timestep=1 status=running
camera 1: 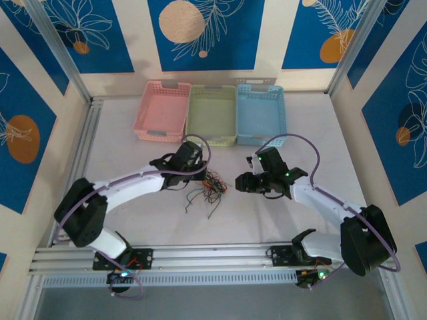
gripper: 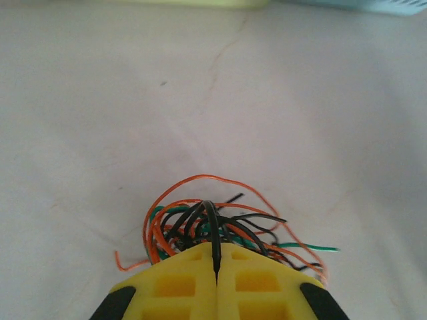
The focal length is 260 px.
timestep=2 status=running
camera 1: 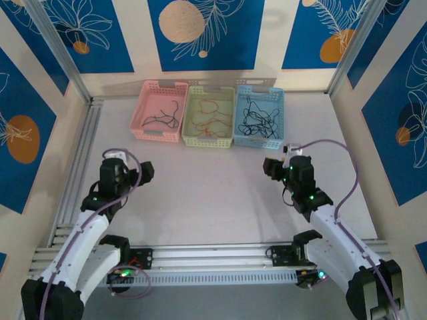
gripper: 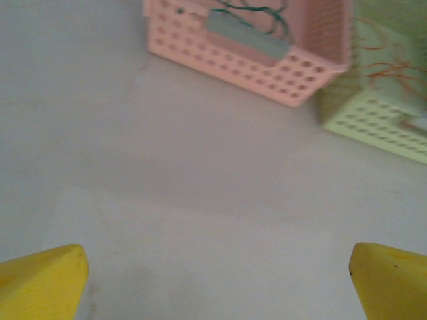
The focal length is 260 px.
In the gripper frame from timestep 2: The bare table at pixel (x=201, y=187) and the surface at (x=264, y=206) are 6.6 cm apart.
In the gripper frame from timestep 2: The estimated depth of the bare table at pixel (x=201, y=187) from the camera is 25.0 cm.
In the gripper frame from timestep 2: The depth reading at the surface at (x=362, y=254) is 8.7 cm.
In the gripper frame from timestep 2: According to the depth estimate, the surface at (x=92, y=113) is 25.0 cm from the camera.
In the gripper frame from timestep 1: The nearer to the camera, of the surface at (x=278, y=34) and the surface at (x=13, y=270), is the surface at (x=13, y=270).
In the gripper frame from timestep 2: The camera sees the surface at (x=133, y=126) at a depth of 25.6 cm.
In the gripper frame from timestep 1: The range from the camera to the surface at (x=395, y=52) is 29.3 cm.
